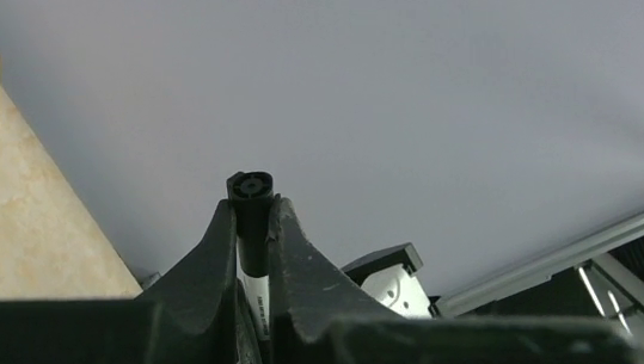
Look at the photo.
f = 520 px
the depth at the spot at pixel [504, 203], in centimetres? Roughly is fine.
92 cm
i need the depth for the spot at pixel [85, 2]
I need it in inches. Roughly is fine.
30 in
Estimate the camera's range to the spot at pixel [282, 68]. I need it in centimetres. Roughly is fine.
82 cm
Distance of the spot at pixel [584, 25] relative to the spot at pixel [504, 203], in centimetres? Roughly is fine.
30 cm
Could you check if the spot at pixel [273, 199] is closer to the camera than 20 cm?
Yes
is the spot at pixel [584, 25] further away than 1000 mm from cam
No
